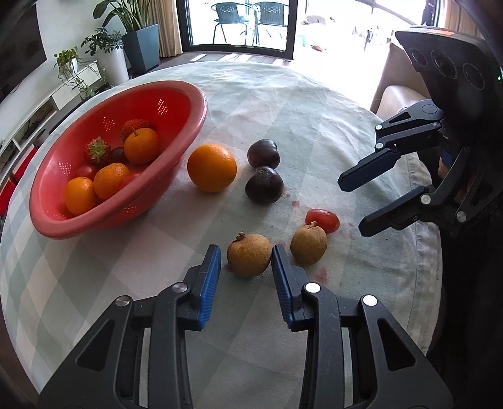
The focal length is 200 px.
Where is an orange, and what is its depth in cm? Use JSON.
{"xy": [212, 168], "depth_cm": 14.0}
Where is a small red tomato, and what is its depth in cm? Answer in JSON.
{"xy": [327, 220], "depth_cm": 13.3}
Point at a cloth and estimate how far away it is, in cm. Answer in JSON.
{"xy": [245, 361], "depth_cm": 9.3}
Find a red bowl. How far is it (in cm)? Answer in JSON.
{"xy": [175, 105], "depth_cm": 17.5}
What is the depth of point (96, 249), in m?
0.130
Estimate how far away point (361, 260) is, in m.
0.128
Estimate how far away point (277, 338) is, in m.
0.102
